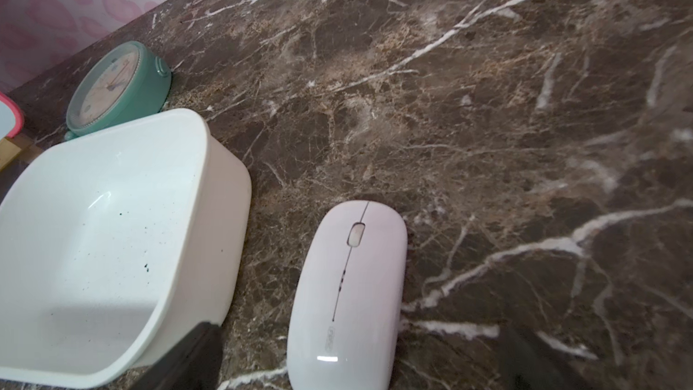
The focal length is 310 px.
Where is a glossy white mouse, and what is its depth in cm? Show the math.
Position in the image: (347, 301)
Opposite edges: (293, 303), (399, 319)
Apparent size = sqrt((399 - 293)**2 + (319 - 303)**2) = 107 px
True size ~ 5.8 cm
Depth = focal length * true size / apparent size = 310 * 5.8 / 107 = 16.8 cm
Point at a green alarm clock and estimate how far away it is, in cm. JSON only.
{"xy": [123, 88], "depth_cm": 34.6}
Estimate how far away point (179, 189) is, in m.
0.292
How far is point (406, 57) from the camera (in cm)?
25.5
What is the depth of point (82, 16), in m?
0.556
